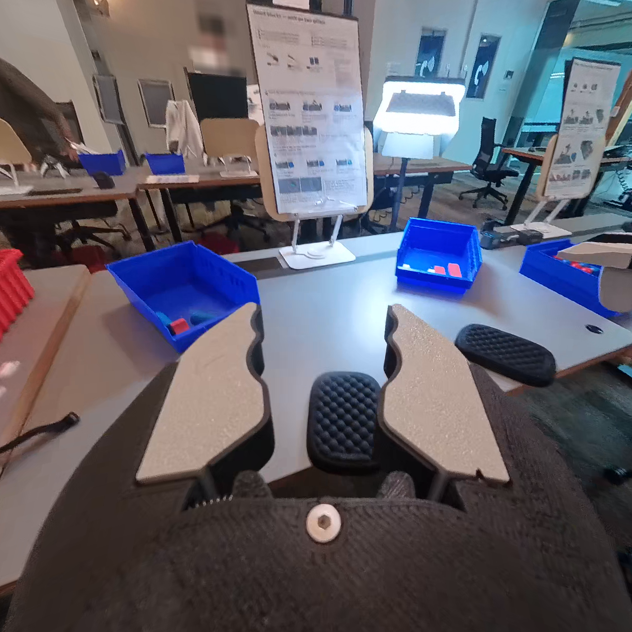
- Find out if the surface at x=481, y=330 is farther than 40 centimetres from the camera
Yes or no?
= Yes
